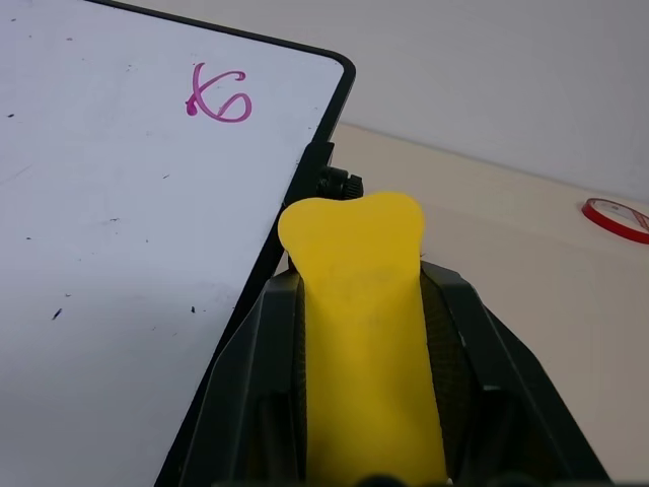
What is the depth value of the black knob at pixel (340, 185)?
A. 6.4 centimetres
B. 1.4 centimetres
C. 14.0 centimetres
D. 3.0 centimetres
C.
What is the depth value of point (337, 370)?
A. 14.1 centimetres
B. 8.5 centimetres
B.
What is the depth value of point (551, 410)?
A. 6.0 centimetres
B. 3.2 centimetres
A.
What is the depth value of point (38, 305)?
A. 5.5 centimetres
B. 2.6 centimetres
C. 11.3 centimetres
C.
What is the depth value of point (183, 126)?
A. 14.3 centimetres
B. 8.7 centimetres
A.
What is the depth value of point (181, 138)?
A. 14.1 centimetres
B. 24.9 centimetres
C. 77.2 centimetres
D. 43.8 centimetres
A.
